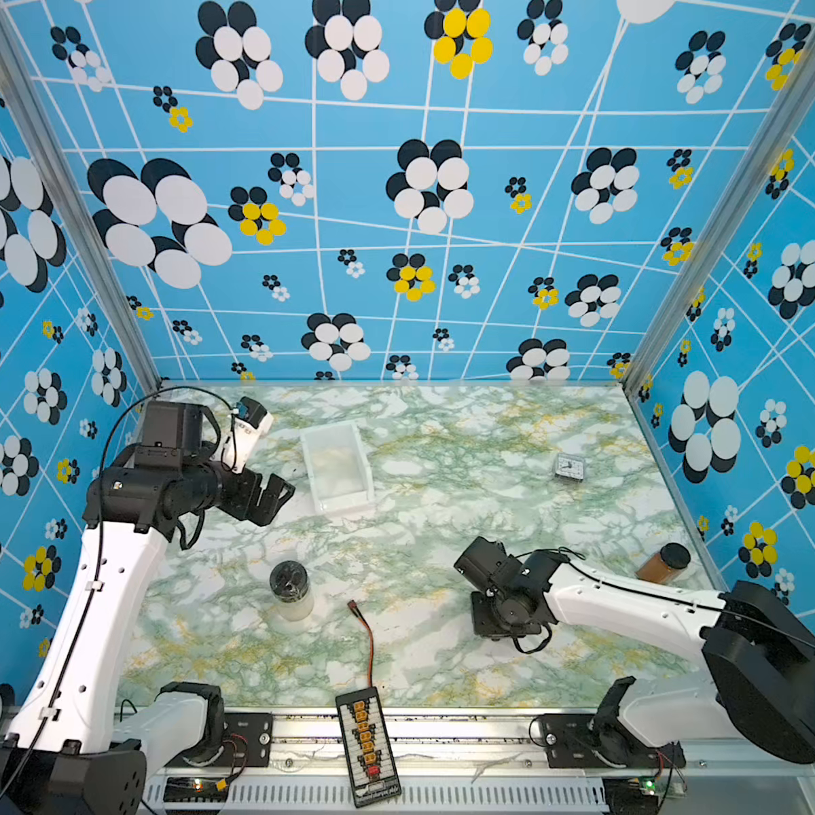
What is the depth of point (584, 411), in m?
1.167
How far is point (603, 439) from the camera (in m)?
1.114
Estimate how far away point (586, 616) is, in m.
0.569
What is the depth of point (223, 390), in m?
1.221
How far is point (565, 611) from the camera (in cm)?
58.5
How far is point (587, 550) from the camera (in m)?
0.946
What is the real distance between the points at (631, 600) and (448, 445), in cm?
61.1
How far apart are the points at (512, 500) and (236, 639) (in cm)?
58.7
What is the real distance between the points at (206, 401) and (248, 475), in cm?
62.3
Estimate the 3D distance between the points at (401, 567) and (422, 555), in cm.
4.6
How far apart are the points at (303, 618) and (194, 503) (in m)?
0.395
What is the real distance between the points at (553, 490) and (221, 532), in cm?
67.7
